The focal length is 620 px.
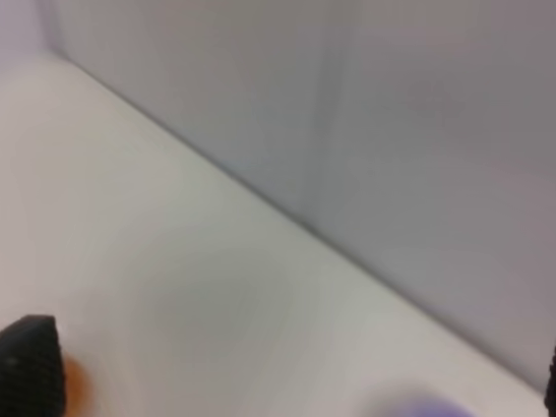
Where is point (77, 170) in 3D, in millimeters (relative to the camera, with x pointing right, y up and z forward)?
(-200, 38, 630)

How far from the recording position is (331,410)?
1.523 ft

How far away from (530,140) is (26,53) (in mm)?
595

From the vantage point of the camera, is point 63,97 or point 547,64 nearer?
point 547,64

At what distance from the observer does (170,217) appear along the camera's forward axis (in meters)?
0.591

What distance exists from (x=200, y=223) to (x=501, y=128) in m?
0.316

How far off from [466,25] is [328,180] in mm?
203

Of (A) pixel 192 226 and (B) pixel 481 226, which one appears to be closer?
(B) pixel 481 226

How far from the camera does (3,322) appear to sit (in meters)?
0.509

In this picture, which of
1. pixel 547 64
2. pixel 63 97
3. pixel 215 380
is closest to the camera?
pixel 547 64

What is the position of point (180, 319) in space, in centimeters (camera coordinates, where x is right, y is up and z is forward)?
(-8.0, -9.2, 51.5)

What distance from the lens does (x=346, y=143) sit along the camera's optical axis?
1.505 feet

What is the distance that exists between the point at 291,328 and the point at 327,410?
7.5cm

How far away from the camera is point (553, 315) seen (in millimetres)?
417

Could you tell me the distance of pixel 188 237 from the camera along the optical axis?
0.575 meters

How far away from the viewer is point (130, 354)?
1.614ft

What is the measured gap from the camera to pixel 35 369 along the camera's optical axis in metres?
0.105

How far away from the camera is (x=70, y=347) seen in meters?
0.495

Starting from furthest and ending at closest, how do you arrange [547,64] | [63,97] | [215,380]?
[63,97]
[215,380]
[547,64]

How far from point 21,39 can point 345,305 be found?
0.477 m

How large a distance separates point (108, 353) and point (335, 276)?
200 millimetres

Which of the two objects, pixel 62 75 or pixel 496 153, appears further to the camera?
pixel 62 75

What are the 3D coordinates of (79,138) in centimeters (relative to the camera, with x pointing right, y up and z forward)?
(-20.8, 7.3, 66.2)
